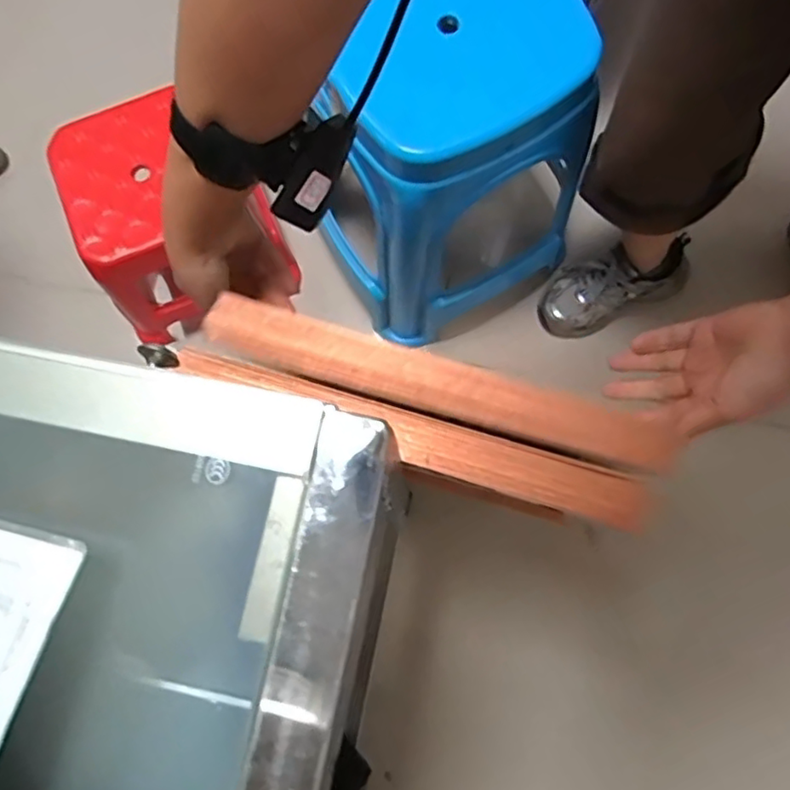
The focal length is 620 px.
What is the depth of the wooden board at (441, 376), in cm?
43.2
